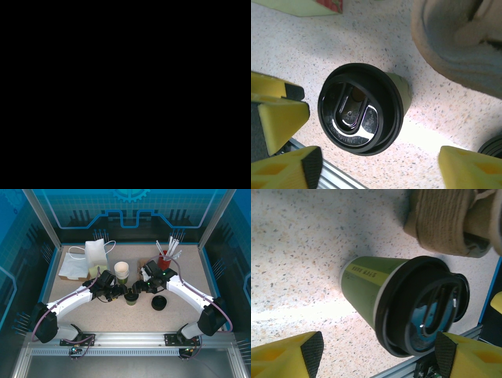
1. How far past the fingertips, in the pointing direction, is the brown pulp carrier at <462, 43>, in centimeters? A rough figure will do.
Approx. 5 cm.
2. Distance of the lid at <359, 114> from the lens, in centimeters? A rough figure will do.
13 cm, roughly.
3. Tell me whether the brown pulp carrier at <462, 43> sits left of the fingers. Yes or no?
no
